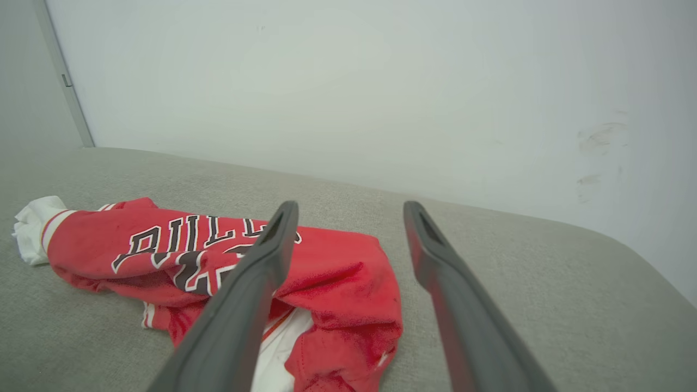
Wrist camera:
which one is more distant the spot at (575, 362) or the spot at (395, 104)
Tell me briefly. It's the spot at (395, 104).
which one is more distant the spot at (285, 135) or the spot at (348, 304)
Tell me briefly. It's the spot at (285, 135).
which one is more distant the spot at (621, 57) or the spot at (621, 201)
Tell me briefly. It's the spot at (621, 201).
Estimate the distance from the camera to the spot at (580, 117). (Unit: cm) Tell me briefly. The depth is 51.5 centimeters.
